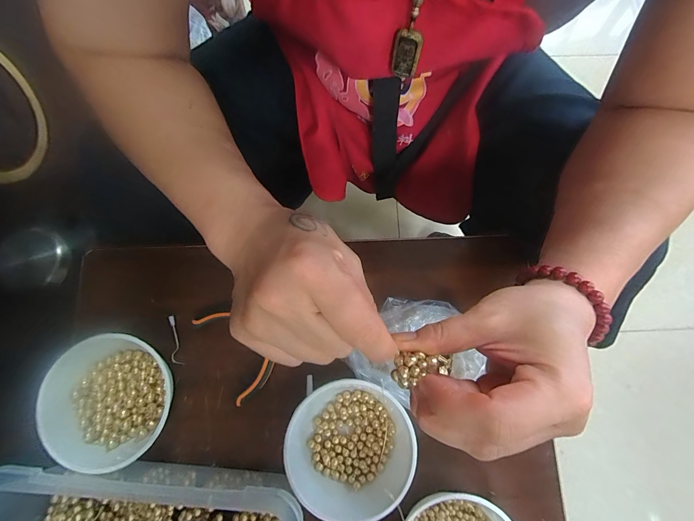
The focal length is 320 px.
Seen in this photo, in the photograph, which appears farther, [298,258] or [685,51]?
[685,51]

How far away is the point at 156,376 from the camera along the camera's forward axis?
318mm

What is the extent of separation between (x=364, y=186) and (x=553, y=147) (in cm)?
26.3

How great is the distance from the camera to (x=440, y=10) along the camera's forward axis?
202mm

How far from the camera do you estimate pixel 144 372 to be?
322 mm

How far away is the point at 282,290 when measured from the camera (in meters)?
0.146

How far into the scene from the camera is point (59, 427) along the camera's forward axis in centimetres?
28.8

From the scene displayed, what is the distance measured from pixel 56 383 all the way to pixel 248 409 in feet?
0.565

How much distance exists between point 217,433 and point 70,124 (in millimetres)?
621

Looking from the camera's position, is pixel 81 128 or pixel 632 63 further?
pixel 81 128

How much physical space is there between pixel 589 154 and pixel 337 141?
0.280m

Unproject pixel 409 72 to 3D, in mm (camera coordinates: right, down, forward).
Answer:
(48, -146, 245)

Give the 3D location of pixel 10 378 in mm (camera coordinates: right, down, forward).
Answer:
(-526, 185, 493)

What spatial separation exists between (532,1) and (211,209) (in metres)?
0.235

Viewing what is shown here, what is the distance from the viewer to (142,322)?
1.092 ft

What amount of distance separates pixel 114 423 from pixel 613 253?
442 millimetres

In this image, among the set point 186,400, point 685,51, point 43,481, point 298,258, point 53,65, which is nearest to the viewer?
point 298,258

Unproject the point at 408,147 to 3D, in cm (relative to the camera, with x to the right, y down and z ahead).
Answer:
(8.5, -15.6, 43.7)

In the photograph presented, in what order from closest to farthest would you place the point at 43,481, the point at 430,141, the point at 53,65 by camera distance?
the point at 43,481 → the point at 430,141 → the point at 53,65

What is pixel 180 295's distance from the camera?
1.147 feet

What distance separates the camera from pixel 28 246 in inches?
18.10

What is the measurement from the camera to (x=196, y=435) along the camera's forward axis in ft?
1.050

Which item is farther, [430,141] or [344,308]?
[430,141]
